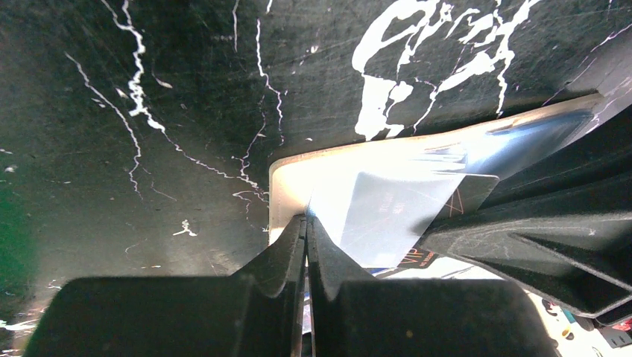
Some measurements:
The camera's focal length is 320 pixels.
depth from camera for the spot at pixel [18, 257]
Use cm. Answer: 10.3 centimetres
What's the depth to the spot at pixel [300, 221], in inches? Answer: 5.1 inches
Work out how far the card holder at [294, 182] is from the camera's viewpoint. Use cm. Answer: 11.4 centimetres
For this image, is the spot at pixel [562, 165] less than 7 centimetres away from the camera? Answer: no
